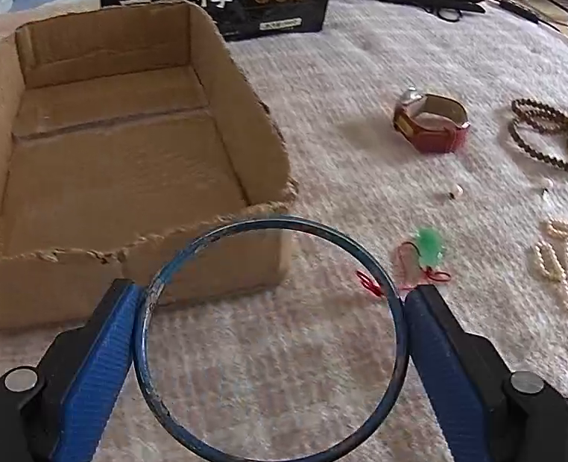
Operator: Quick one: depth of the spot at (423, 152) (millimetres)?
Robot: 325 millimetres.
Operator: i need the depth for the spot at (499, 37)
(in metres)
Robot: 0.501 metres.
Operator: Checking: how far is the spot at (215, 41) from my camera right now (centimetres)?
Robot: 30.2 centimetres.
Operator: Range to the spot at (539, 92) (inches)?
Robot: 15.8 inches.
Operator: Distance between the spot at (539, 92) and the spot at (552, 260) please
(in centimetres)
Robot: 23.3 centimetres.
